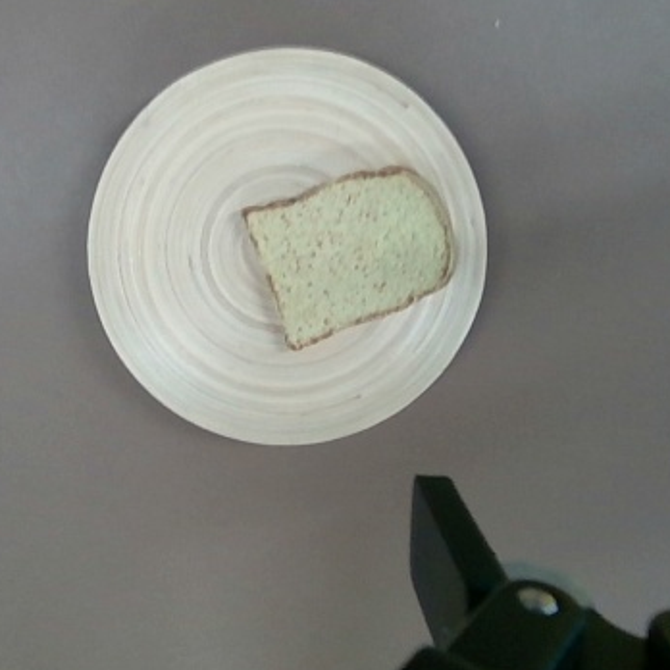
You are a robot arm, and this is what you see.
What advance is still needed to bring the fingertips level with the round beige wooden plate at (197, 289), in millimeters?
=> 433 mm
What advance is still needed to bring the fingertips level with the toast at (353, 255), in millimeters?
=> 412 mm
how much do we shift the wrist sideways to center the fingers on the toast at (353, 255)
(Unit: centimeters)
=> right: 9.7 cm
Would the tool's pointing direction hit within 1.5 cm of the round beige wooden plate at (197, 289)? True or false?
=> false
